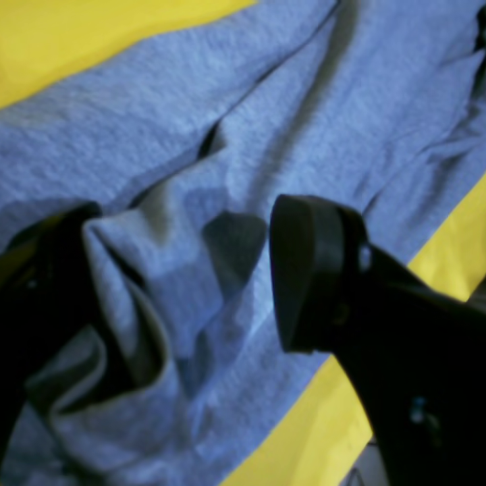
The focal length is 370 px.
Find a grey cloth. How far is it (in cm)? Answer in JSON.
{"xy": [345, 100], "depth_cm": 19.4}
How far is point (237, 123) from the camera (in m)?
0.16
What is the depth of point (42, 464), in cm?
11.6
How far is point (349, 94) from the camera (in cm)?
19.5
